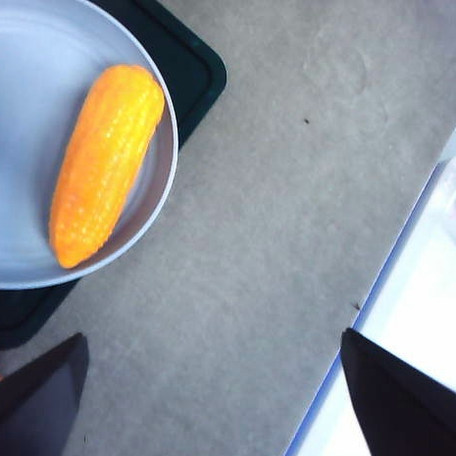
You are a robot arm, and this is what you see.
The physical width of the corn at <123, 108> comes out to 5 cm.
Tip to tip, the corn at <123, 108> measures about 14 cm.
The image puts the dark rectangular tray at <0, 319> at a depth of 28 cm.
